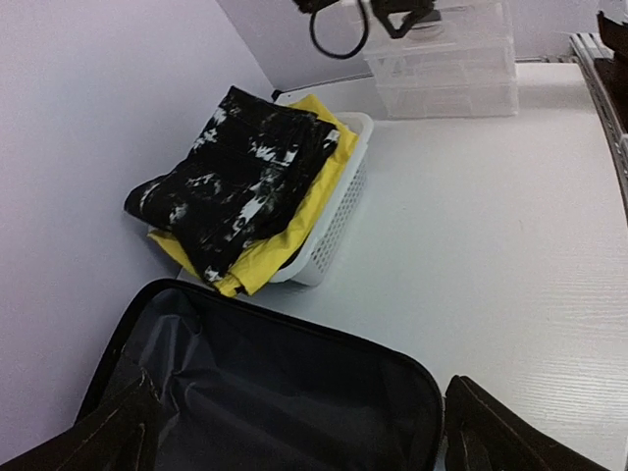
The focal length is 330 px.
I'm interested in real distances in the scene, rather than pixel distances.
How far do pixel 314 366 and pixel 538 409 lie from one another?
0.238 meters

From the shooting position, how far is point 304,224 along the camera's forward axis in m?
0.381

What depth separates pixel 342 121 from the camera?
0.458m

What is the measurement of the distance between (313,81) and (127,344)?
722 mm

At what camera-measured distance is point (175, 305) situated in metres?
0.439

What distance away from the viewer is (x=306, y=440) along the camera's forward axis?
315mm

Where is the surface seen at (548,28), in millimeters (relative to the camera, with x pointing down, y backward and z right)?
(-396, -449, 483)

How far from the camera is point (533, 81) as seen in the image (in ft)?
1.498

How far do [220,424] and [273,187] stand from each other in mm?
303

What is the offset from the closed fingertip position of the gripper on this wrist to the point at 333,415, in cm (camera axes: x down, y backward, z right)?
(15.0, -23.0, 3.3)

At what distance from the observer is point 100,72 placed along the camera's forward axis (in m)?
0.458

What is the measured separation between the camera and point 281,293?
467 millimetres

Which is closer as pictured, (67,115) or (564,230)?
(564,230)

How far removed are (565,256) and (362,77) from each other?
585 mm

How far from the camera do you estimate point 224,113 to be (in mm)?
463

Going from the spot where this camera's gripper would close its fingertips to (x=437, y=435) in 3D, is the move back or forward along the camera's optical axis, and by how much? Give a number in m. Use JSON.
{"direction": "forward", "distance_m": 0.096}

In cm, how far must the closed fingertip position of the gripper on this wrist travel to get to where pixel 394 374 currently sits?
18.0

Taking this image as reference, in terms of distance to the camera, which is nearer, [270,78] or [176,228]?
[176,228]

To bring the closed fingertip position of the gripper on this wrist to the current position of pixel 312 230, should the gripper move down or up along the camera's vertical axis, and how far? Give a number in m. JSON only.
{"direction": "up", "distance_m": 0.052}

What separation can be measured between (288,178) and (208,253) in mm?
128

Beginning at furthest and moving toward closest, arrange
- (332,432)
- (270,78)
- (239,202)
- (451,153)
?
1. (270,78)
2. (451,153)
3. (239,202)
4. (332,432)

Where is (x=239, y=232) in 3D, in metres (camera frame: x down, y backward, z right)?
(0.003, -0.358, -0.069)

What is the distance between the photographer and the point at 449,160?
456mm

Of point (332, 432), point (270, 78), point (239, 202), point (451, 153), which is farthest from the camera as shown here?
point (270, 78)

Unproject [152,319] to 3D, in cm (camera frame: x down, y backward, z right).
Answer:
(12.9, -43.3, -21.6)

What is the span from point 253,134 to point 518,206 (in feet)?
1.191
